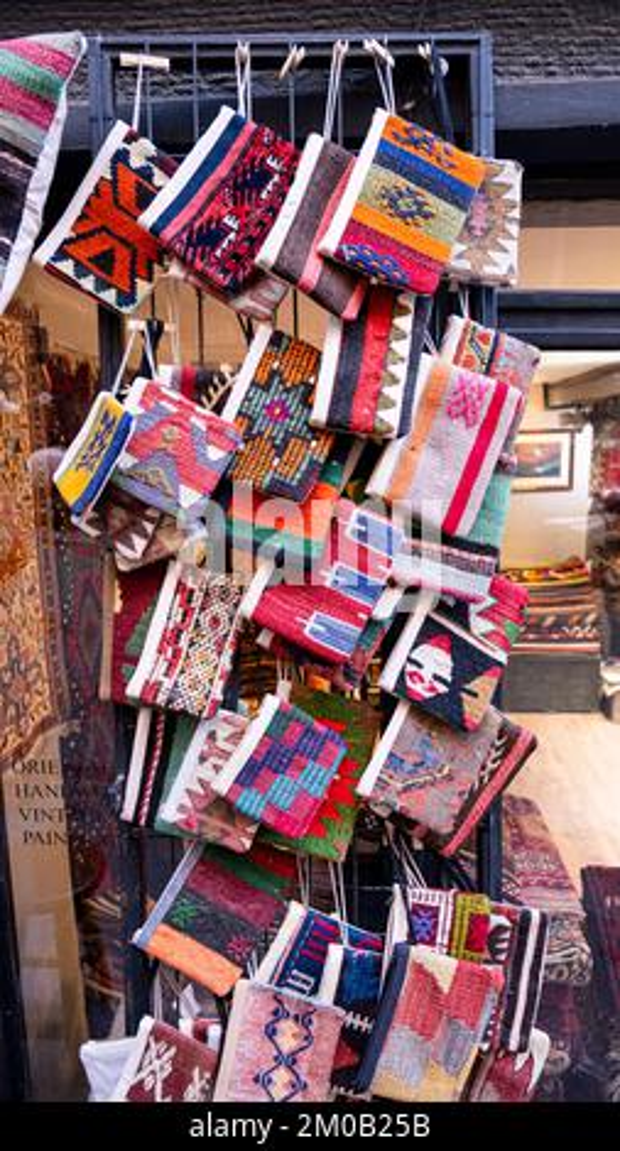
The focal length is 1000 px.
Operator: What's your best estimate of how long the embroidered pouch at x=111, y=224 is?
(1) 43cm (2) 24cm
Robot: 2
Operator: Check the length of the bag handle at x=334, y=84.
(1) 7cm (2) 14cm
Robot: 2
Operator: Estimate how far from the lens the embroidered pouch at x=111, y=224 is.
(1) 272cm (2) 141cm
Robot: 2
